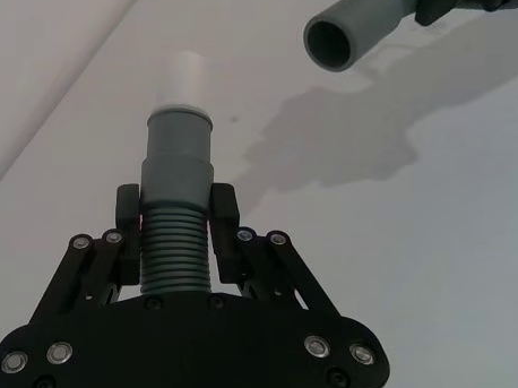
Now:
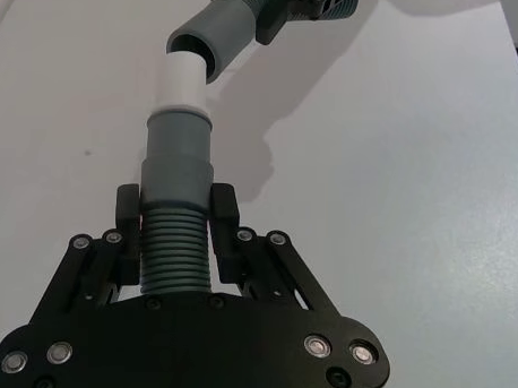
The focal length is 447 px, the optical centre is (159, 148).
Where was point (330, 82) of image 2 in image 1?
out of view
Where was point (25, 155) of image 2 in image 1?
hidden
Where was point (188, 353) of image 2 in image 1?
on the gripper
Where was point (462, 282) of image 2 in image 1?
out of view
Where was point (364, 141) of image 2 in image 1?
out of view
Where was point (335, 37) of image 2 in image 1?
out of view
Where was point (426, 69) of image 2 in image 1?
out of view
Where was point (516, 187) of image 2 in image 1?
out of view
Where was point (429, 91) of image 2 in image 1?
out of view
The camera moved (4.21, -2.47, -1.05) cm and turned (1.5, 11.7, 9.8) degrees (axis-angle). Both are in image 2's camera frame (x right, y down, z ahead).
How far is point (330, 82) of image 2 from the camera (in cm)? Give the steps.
In image 1: out of view, so can't triangulate
Depth by eye ≈ 33.5 cm
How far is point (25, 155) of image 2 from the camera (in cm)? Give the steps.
In image 1: hidden, so can't triangulate
Depth by eye ≈ 35.6 cm
